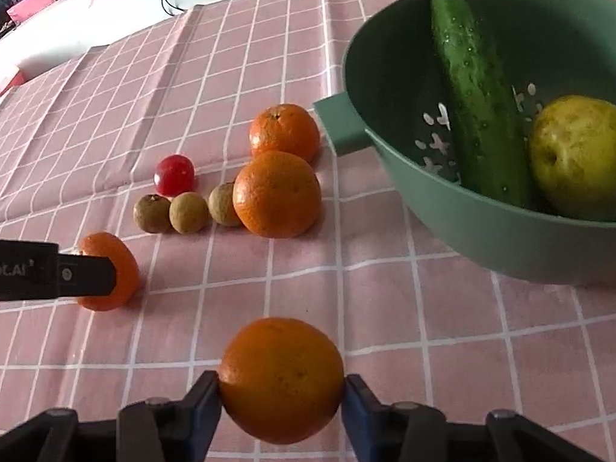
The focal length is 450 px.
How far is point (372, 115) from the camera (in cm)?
19.8
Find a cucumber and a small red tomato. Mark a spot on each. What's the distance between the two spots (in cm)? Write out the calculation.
Cucumber: at (485, 122), depth ≈ 18.2 cm
Small red tomato: at (174, 179), depth ≈ 28.3 cm
Difference in the image plane ≈ 16.3 cm
Depth difference = 28.3 - 18.2 = 10.1 cm
Total distance = sqrt(difference in the image plane^2 + depth difference^2) = sqrt(16.3^2 + 10.1^2) = 19.2 cm
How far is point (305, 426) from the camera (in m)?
0.120
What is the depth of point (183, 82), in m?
0.389
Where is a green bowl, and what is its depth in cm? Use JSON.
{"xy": [565, 38], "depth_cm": 20.7}
